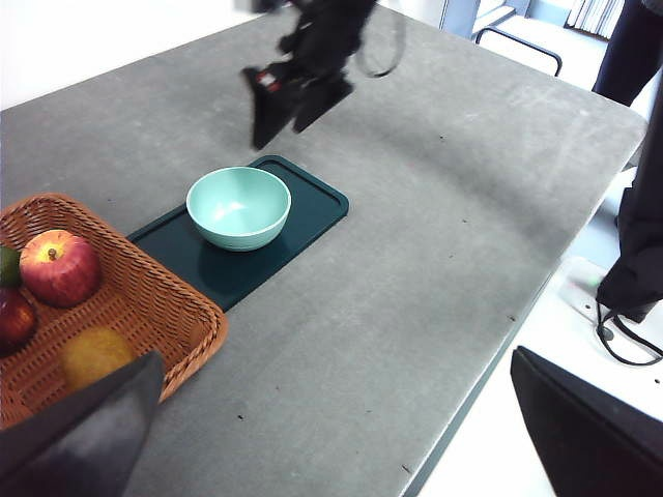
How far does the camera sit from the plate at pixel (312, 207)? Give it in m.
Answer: Approximately 0.65 m.
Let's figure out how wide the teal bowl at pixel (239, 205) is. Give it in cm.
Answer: Just about 12 cm.
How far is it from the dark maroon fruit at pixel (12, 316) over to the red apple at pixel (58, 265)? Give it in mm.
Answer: Best guess: 59 mm.
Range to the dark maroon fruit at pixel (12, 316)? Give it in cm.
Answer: 43 cm, roughly.
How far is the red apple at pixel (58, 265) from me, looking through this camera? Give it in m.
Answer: Somewhere near 0.45 m.
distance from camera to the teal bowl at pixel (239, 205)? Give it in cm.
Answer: The teal bowl at pixel (239, 205) sits about 61 cm away.
